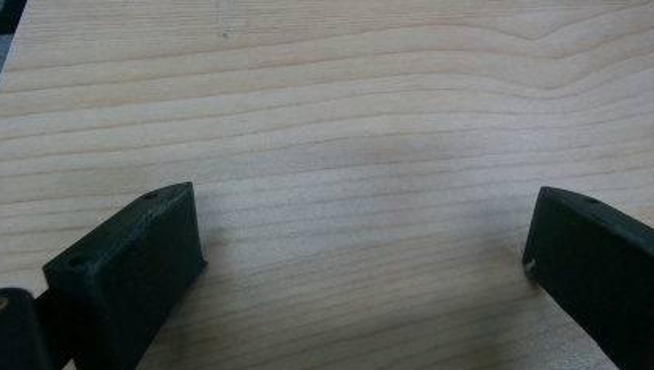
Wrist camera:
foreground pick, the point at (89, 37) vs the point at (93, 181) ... point at (93, 181)
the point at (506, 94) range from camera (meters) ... 0.12
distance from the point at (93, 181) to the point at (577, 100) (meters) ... 0.17
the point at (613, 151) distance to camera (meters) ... 0.11
